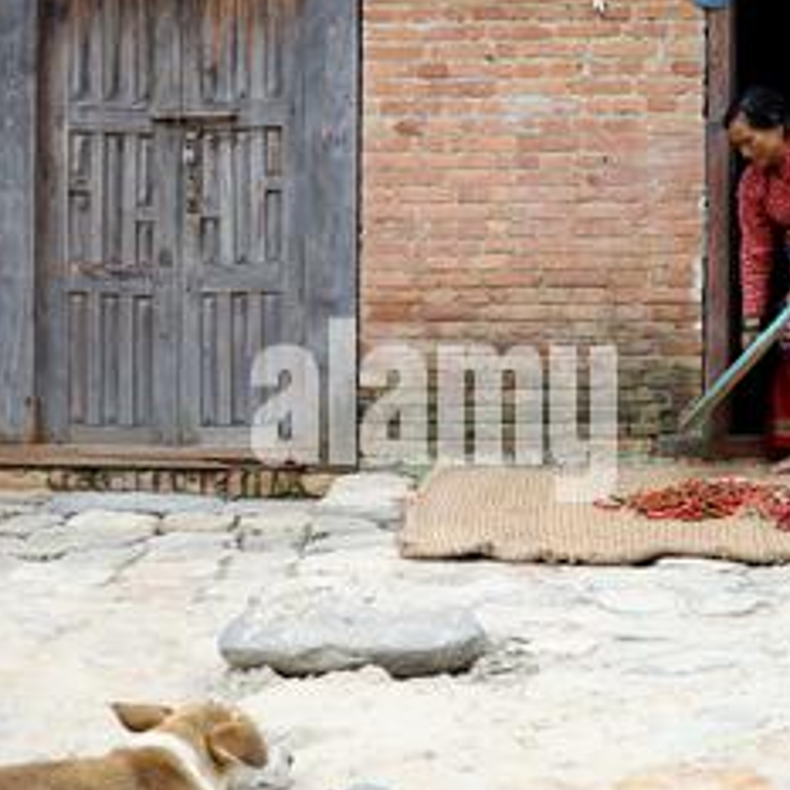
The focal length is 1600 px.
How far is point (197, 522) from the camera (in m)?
6.465
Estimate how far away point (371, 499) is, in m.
6.492
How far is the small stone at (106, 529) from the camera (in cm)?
636.3
